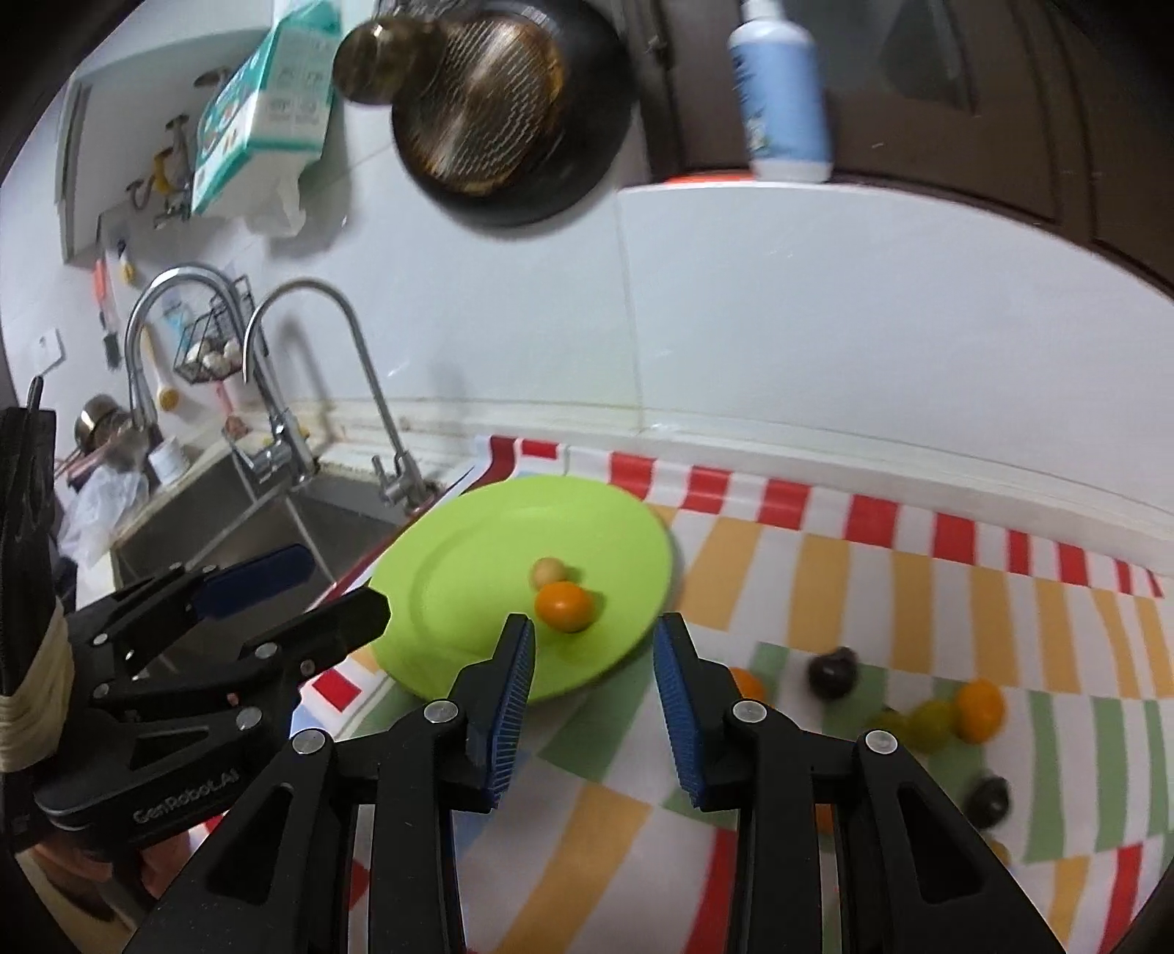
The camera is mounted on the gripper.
The small orange at 564,604 is approximately 1.4 inches in width.
When the striped cloth at 593,856 and the small orange at 564,604 are compared by distance to the camera, the closer is the striped cloth.
For the faucet at 409,488 versus the green plate at 454,574, closer to the camera is the green plate.
